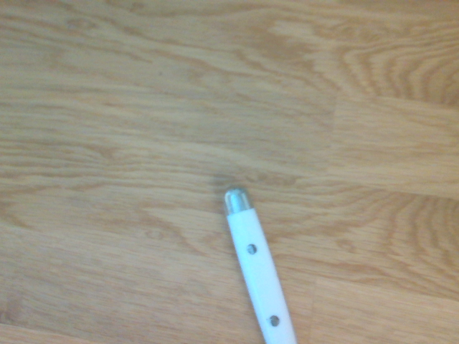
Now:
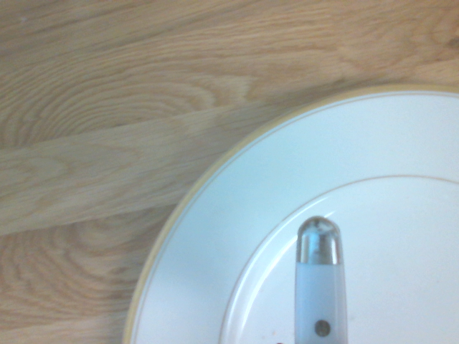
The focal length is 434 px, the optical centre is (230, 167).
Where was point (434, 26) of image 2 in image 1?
out of view
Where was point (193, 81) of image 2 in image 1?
out of view
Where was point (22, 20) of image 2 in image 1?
out of view
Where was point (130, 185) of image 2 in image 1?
out of view
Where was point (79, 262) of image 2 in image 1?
out of view
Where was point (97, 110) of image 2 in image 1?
out of view
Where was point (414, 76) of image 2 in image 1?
out of view
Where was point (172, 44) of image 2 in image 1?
out of view
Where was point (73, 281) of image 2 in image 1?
out of view
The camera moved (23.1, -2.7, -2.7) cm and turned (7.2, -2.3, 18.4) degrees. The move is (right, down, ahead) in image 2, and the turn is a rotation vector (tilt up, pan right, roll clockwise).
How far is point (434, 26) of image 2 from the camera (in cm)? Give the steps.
Match in image 1: out of view, so can't triangulate
Estimated depth ~ 24.8 cm
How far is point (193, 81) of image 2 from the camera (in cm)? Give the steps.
Match in image 1: out of view, so can't triangulate
Estimated depth ~ 25.9 cm
